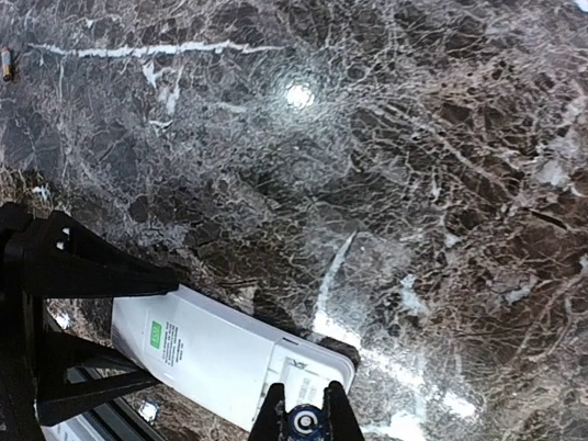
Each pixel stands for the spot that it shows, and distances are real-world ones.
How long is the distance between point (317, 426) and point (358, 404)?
77mm

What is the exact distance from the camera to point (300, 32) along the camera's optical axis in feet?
0.549

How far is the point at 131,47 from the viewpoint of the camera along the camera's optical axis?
0.695 ft

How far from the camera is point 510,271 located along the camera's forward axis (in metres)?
0.136

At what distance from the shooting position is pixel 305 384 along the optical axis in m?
0.156

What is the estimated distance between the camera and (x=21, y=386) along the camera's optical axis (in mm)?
132

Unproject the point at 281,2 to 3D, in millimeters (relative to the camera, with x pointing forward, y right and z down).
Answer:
(171, -7, -111)

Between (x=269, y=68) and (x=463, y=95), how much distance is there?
0.093 metres

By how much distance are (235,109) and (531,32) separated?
146 millimetres

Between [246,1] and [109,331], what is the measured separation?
22.1 centimetres

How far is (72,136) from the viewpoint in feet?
0.771

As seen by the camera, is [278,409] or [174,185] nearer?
[278,409]

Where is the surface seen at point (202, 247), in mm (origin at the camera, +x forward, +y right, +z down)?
(191, -48, 14)

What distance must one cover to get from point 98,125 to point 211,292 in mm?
138

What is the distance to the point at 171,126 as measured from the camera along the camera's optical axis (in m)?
0.198

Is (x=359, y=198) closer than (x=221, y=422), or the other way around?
(x=359, y=198)

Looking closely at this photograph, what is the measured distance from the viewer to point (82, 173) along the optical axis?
23.0 cm

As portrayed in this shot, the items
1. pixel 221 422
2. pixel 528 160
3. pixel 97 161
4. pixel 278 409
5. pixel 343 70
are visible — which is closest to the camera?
pixel 278 409

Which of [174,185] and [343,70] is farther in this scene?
[174,185]

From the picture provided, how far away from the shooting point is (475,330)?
0.141 meters

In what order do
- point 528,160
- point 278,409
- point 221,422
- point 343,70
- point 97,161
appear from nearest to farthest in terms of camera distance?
point 278,409 → point 528,160 → point 343,70 → point 221,422 → point 97,161

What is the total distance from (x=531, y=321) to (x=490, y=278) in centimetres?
2.7

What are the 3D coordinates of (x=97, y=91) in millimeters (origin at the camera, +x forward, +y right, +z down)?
(225, -136, -88)
